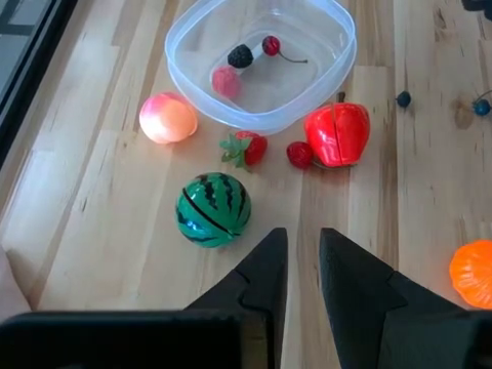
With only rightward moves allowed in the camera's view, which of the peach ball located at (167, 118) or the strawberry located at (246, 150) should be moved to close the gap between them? The peach ball.
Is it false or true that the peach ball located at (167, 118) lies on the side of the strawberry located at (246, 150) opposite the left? False.
